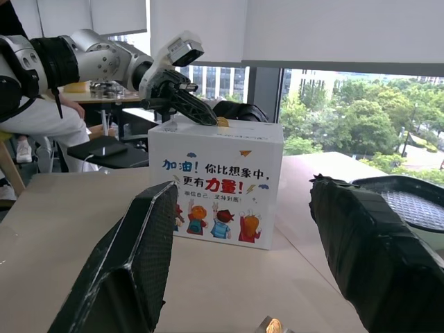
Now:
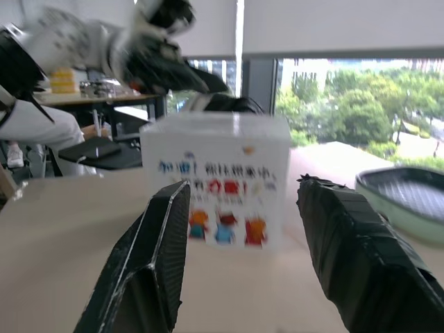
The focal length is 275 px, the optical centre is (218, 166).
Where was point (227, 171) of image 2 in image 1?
[226, 172]
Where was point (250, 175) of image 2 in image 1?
[246, 176]
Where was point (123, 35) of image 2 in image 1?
moved
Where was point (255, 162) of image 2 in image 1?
[251, 164]
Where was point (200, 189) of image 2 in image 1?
[200, 187]
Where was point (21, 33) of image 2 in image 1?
moved
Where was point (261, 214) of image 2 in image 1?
[255, 212]
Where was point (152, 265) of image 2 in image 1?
on the gripper
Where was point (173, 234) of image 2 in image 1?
on the gripper
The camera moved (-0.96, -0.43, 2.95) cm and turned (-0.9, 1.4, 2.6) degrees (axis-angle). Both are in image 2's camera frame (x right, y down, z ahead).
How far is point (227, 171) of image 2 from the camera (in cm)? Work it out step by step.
Same point in image 1: (226, 172)
Lens distortion: small
With the camera's turn undone = (226, 172) rotated by (0.9, -1.4, -2.6) degrees = (219, 167)
Shift in x = 219 - 227 = -8 px, too small to triangulate
Depth ~ 32.0 cm
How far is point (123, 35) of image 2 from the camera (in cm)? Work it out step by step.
Same point in image 1: it moved, so can't triangulate
Depth ~ 32.3 cm
